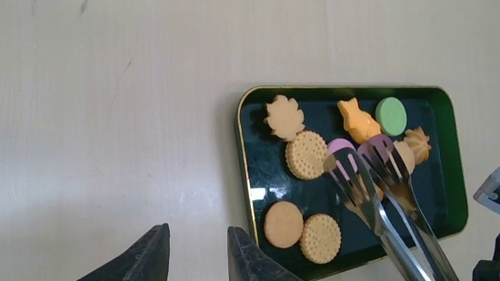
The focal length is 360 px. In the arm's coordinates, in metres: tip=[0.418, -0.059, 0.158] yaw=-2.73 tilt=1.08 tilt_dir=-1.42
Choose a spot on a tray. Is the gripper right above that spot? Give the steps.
Tray: at (436, 179)
Going straight down, the gripper lands at: (130, 236)
Error right in the picture ≈ 0.358 m
Error up in the picture ≈ 0.064 m
Picture right, in the arm's axes = (cos(yaw), sin(yaw)) = (cos(-2.73), sin(-2.73)) = (-0.916, -0.400)
Picture up, in the arm's axes = (-sin(yaw), cos(yaw)) = (0.400, -0.916)
Move = error right · picture right + error up · picture up = 0.358 · (-0.916, -0.400) + 0.064 · (0.400, -0.916) = (-0.302, -0.202) m
New position = tip + move = (0.418, -0.059) + (-0.302, -0.202) = (0.116, -0.261) m
Length of the move = √((-0.302)² + (-0.202)²) = 0.363 m
Lined up (within 0.02 m)? 0.363 ≥ 0.02, so no
